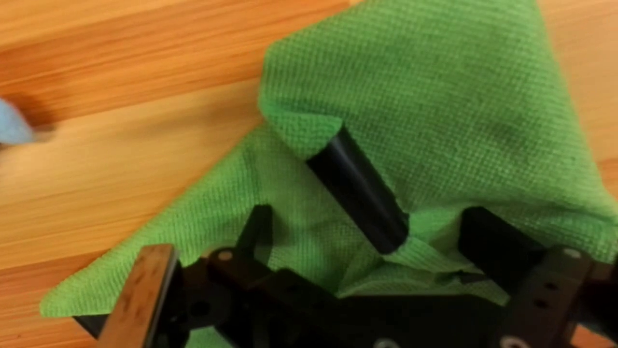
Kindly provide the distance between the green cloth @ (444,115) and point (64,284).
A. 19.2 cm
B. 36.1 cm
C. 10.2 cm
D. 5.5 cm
A.
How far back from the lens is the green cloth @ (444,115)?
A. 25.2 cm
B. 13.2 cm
B.
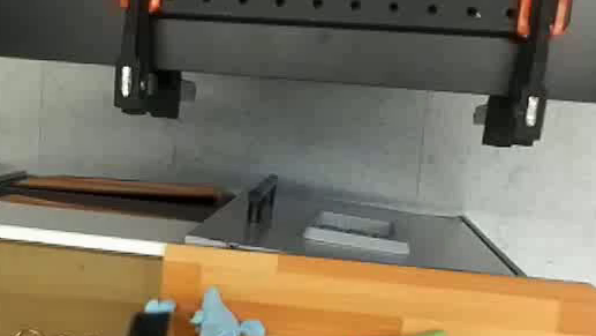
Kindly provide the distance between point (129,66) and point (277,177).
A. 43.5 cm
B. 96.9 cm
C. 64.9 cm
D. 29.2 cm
C.
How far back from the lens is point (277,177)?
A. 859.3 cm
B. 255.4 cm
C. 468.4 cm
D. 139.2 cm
D.
